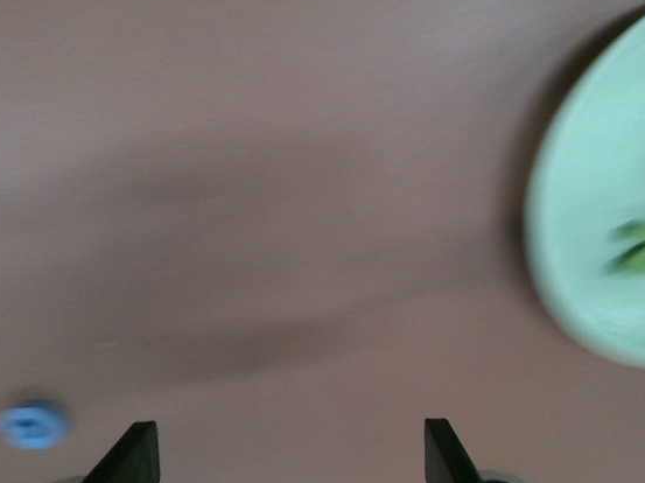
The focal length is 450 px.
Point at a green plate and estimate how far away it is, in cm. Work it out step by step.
Pixel: (607, 217)
Opposite edges: (608, 49), (608, 356)
Apparent span = 356 - 49 = 307 px
Actual span ≈ 16.6 cm
Distance = focal length × actual span / apparent span = 450 × 16.6 / 307 = 24.3 cm
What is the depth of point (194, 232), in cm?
25.1
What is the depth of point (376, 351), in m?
0.277
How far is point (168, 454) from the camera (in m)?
0.299
